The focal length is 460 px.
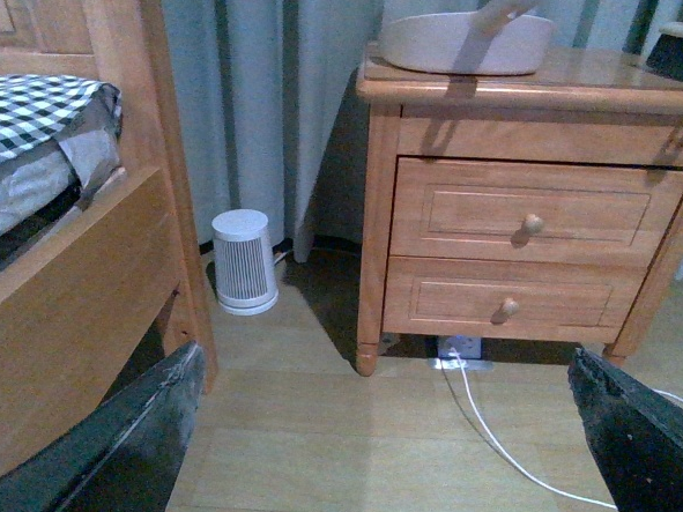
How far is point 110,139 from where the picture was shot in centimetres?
49.2

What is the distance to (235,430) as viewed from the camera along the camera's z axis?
73.1 centimetres

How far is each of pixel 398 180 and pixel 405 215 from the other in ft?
0.177

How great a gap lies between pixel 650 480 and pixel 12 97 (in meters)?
0.532

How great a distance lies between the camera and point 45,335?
36.0 centimetres

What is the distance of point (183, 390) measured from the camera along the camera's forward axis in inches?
3.43

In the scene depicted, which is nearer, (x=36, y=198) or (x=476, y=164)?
(x=36, y=198)

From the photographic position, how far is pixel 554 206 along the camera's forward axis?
63.0 centimetres

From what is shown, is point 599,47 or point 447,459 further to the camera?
point 599,47

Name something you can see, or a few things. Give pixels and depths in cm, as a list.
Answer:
- power strip [458, 354]: 85.7 cm
- dustpan [467, 42]: 56.3 cm

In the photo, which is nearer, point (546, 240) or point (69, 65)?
point (69, 65)

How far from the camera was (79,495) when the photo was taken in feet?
0.203

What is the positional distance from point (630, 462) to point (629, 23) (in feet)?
3.237

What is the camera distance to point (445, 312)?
0.740m

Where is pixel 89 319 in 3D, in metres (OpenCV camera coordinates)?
(-0.228, 0.058, 0.416)

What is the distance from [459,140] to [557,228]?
0.195m

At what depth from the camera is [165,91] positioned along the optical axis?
1.796ft

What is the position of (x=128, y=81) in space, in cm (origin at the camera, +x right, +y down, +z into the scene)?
(-23.2, -19.0, 50.5)
